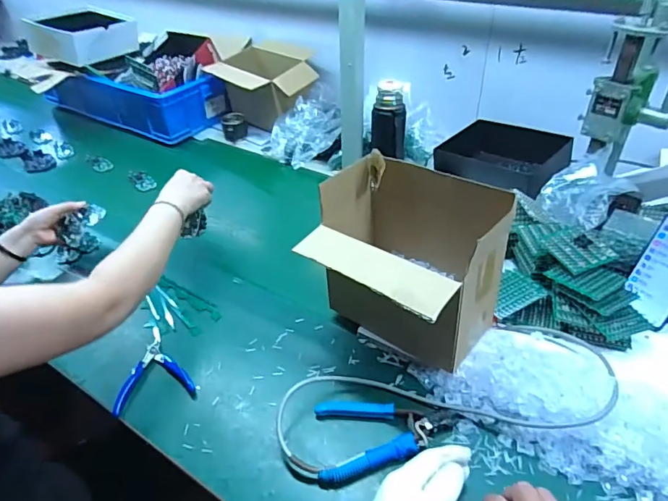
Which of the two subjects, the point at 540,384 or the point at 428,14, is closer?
the point at 540,384

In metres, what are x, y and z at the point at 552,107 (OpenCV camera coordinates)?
(0.467, -0.305, 1.012)

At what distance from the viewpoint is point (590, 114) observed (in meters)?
0.76

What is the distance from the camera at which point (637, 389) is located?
0.59 metres

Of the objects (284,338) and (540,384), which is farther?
(284,338)

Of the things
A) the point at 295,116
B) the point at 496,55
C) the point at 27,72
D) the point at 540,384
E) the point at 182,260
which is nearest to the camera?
the point at 540,384

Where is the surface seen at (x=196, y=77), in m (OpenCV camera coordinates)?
(-0.377, -0.475, 1.300)

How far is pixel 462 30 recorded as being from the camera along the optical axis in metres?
1.08

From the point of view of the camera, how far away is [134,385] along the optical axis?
26.95 inches

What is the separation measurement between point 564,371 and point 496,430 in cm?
11.7

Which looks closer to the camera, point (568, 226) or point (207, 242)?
point (568, 226)

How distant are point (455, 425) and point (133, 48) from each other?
4.445 ft

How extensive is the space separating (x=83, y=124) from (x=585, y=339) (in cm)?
146.7

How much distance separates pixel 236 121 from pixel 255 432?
891mm

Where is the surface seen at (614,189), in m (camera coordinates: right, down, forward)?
(0.460, -0.100, 0.776)

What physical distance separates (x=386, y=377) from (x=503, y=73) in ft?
2.50

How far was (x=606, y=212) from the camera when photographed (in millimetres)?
780

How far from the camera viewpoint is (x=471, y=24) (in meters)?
1.06

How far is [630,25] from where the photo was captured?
2.217 ft

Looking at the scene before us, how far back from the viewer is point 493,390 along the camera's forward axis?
62.3 centimetres

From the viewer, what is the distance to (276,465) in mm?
589

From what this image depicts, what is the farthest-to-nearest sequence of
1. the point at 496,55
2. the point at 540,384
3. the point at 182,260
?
the point at 496,55, the point at 182,260, the point at 540,384

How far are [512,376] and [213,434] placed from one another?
1.314 feet
